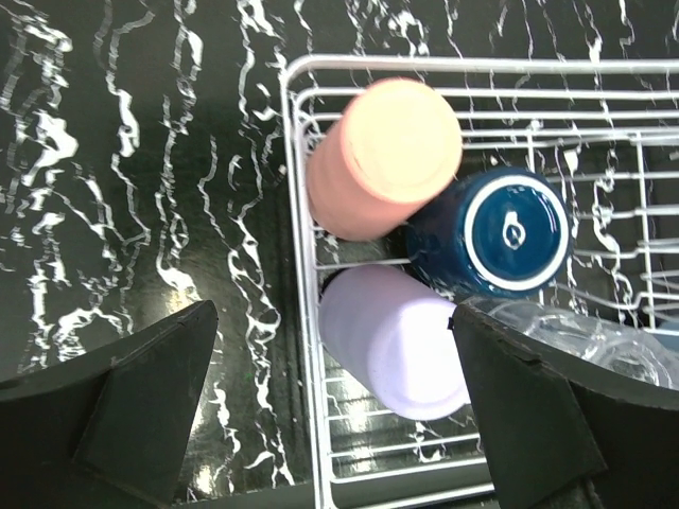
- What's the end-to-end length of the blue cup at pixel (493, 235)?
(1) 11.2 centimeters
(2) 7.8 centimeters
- (1) 11.2 centimeters
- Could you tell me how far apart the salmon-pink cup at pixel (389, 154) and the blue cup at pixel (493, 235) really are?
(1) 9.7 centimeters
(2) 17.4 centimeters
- (1) 9.7 centimeters
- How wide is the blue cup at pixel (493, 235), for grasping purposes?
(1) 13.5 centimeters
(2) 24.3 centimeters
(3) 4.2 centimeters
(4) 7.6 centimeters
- (4) 7.6 centimeters
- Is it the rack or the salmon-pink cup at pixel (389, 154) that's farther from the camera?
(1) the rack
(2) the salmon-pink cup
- (1) the rack
